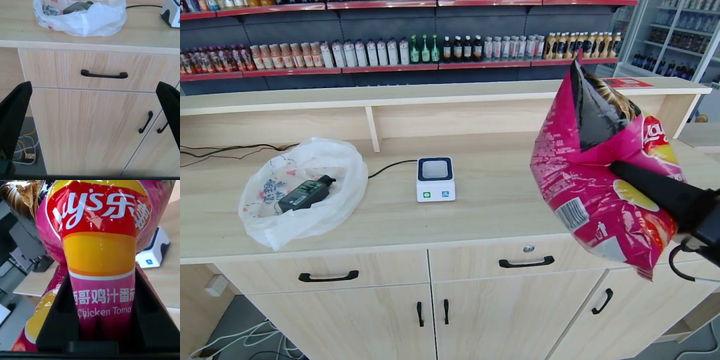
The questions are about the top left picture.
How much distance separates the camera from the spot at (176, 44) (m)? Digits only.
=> 0.442
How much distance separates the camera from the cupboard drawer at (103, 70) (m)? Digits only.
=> 0.462
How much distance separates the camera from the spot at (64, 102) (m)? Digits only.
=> 0.546
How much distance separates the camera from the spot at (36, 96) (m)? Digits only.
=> 0.523
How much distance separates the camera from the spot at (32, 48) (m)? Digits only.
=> 0.410
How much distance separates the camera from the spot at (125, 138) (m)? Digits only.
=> 0.710
